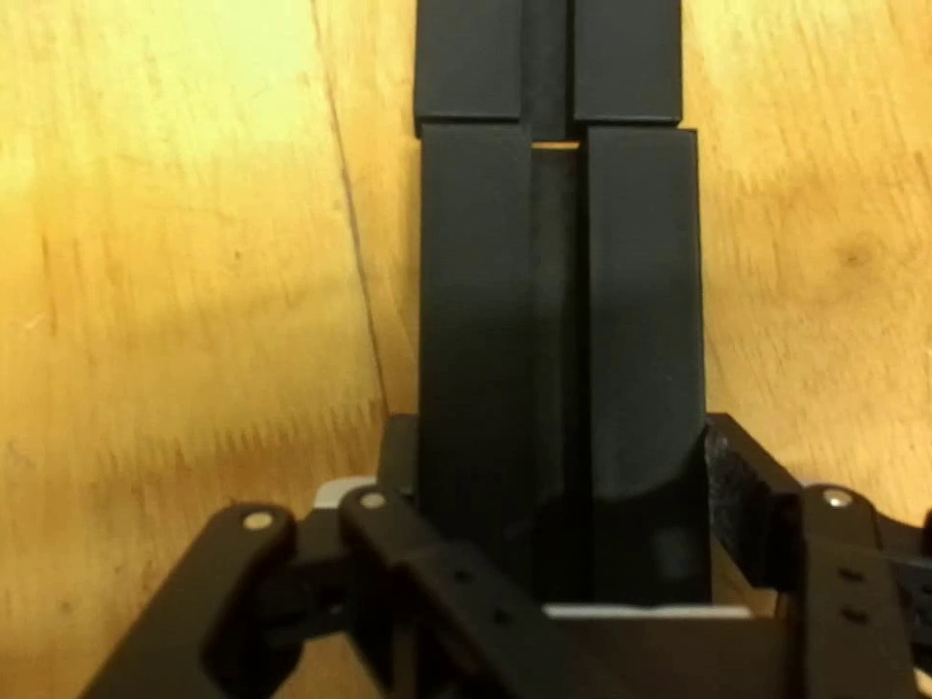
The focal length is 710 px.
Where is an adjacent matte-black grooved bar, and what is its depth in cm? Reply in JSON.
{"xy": [478, 336], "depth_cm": 15.8}
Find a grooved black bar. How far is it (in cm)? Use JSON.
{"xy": [646, 333], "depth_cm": 15.8}
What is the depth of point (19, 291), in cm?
17.8
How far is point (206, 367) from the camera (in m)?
0.175
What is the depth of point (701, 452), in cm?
15.7
